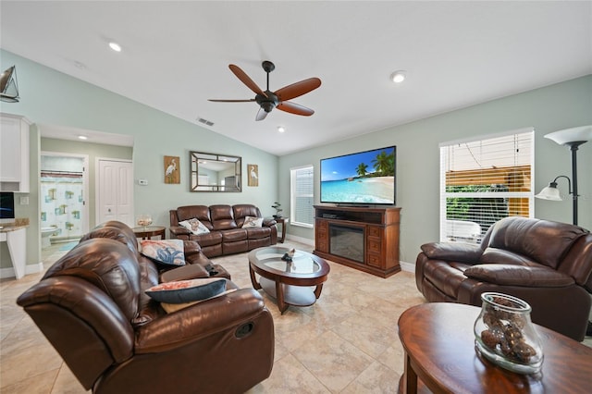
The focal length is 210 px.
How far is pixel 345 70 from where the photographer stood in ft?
7.84

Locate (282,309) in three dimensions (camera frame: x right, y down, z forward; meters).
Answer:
(-0.14, 1.15, 2.13)

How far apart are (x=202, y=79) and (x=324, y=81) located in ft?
5.69

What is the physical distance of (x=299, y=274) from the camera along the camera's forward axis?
208 centimetres

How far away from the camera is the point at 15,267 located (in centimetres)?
295

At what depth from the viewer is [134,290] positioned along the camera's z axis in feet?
3.67

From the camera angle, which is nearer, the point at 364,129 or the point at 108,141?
the point at 364,129

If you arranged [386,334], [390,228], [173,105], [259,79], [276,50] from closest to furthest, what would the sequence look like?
[386,334] → [276,50] → [259,79] → [390,228] → [173,105]

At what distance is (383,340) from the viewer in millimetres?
1771

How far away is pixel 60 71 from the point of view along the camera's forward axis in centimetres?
339

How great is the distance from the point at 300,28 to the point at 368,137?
243cm

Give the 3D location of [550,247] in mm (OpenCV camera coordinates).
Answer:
(2166, 428, 1771)

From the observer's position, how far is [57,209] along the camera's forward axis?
5617 mm

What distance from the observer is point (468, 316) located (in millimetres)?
1245

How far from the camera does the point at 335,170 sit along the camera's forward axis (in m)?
4.22

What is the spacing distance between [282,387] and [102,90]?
5.21m

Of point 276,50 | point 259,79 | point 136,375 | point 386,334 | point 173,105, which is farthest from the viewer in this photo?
point 173,105

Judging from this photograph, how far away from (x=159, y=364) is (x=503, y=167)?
12.4 ft

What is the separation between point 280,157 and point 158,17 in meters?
4.19

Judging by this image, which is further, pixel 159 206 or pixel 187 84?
pixel 159 206

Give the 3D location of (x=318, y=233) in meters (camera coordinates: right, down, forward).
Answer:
(0.46, 0.74, 4.20)

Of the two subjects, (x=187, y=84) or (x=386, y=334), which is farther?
(x=187, y=84)

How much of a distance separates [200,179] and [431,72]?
4639 mm
